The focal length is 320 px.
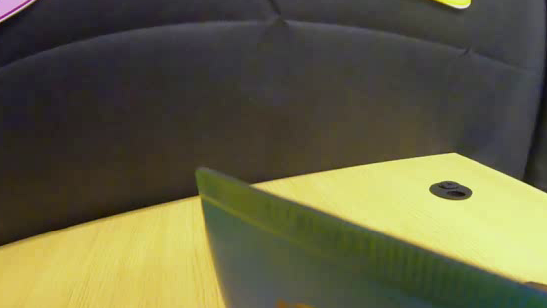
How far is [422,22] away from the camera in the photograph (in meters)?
0.376

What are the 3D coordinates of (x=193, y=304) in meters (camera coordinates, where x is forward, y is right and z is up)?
(0.212, -0.067, -0.123)

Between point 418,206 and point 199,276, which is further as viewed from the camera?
point 418,206

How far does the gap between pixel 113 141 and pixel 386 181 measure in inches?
13.47

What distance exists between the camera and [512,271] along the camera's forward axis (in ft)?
0.650

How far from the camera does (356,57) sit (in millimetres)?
374

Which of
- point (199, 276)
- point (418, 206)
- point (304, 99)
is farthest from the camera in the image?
point (304, 99)

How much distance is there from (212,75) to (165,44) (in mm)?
69

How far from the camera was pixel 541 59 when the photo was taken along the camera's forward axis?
0.459 meters

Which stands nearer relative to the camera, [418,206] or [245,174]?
[418,206]

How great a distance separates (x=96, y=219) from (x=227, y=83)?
0.248 metres

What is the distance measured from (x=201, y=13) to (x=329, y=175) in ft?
0.946

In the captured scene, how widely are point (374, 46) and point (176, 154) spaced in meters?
0.281

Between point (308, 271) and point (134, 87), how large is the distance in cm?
33.3

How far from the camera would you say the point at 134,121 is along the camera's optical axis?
0.336 metres

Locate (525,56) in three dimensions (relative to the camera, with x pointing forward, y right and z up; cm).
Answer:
(44.5, 44.4, 25.5)

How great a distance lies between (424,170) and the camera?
42.3 centimetres

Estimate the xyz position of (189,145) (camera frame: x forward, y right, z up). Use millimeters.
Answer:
(368, -99, 15)

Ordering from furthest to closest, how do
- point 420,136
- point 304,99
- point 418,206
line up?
1. point 420,136
2. point 304,99
3. point 418,206

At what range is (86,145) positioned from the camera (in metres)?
0.327

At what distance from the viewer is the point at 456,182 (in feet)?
1.208

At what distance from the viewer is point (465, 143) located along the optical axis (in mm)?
483

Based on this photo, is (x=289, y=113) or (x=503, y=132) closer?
(x=289, y=113)
